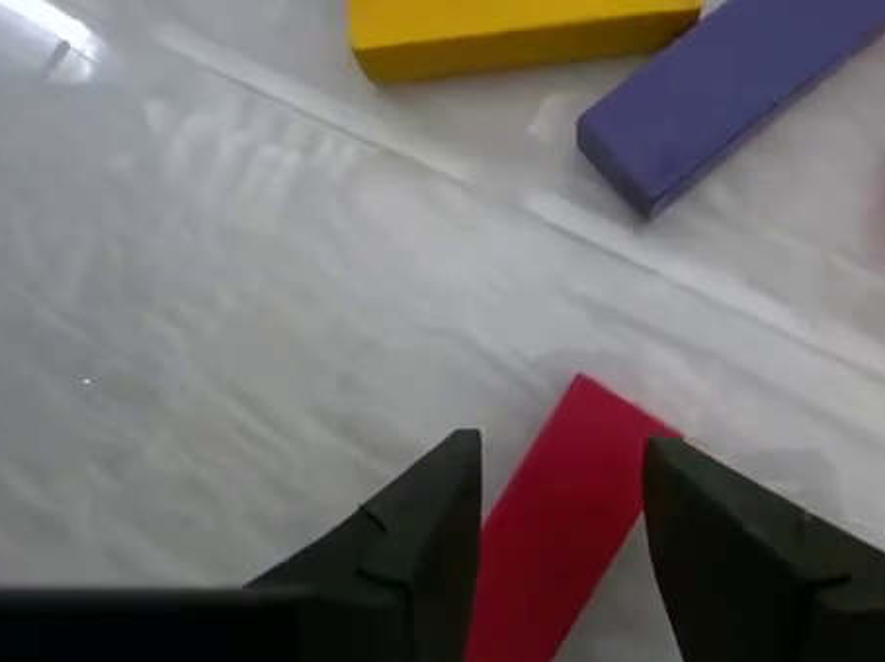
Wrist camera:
left or right of the jaws: the purple block located at (741, 88)
[a] left [b] right
[b]
Which way to the yellow block located at (508, 30) from the tool tip, left or right?
[a] left [b] right
[a]
Estimate how far the red block located at (547, 537) sits to the left or right of the gripper tips.
left by 0.3 cm
